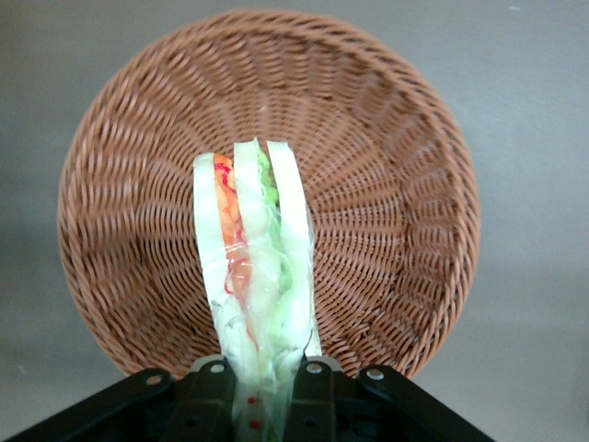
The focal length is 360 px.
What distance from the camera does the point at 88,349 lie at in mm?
317

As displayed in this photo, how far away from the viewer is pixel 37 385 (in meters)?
0.322

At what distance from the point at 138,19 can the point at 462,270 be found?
314mm

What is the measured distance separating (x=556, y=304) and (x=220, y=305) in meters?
0.302

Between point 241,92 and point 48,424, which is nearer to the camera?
point 48,424

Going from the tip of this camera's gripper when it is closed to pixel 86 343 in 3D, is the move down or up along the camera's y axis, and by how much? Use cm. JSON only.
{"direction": "down", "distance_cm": 5.3}

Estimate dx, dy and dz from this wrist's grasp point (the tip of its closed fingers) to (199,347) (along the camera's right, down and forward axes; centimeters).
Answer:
(-6.9, 4.8, 13.0)

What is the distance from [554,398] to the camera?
0.310m

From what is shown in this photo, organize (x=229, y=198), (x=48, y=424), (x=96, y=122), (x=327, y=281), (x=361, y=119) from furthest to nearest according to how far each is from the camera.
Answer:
(x=327, y=281) > (x=361, y=119) > (x=96, y=122) > (x=229, y=198) > (x=48, y=424)

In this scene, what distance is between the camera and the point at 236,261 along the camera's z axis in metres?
0.141

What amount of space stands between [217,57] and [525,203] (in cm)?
26.7

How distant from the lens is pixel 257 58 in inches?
9.89

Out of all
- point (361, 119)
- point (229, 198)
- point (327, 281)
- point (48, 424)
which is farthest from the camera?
point (327, 281)

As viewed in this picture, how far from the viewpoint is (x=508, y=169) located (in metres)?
0.290

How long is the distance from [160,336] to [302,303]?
19.5 cm

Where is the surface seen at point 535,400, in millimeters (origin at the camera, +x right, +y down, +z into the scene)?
(208, 152, 310)

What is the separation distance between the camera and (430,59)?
0.928 ft

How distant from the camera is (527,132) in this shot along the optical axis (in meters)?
0.287

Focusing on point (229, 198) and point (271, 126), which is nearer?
point (229, 198)

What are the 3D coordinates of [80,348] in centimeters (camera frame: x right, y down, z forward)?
(-19.4, 11.0, 31.7)

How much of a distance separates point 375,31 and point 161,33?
17.2 centimetres

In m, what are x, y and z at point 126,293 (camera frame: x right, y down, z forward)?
(-0.134, 0.053, 0.280)

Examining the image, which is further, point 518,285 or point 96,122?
point 518,285

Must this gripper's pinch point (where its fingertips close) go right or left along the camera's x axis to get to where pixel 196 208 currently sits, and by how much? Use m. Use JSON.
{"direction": "left", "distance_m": 0.032}

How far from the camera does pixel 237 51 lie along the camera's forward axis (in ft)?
0.806

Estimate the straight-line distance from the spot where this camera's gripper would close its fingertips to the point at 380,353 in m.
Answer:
0.137

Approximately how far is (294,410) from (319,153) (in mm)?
210
